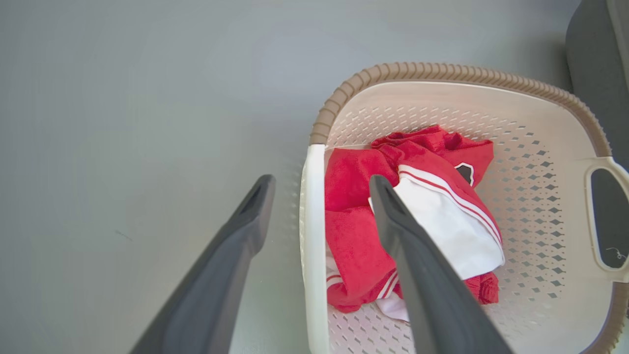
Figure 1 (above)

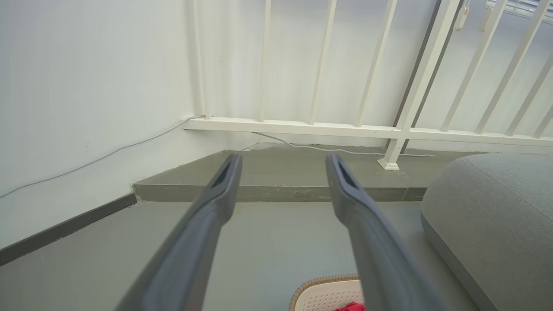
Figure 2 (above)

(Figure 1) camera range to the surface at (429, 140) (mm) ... 212
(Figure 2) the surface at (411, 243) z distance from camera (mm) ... 638
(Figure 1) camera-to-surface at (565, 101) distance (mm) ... 183
